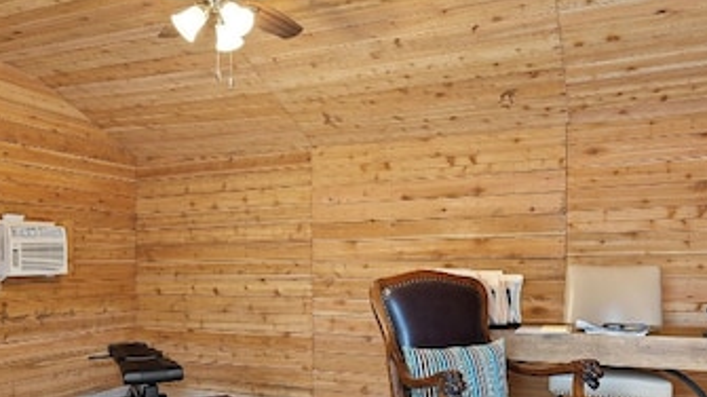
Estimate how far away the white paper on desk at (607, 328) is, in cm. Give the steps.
Opposite edges: (574, 326), (651, 330)
Real size ≈ 38.5 cm
Size in the image = √((651 − 574)² + (330 − 326)²) = 77 px
Focal length ≈ 650 px
Depth = focal length × real size ÷ size in the image = 650 × 38.5 ÷ 77 = 325.0 cm
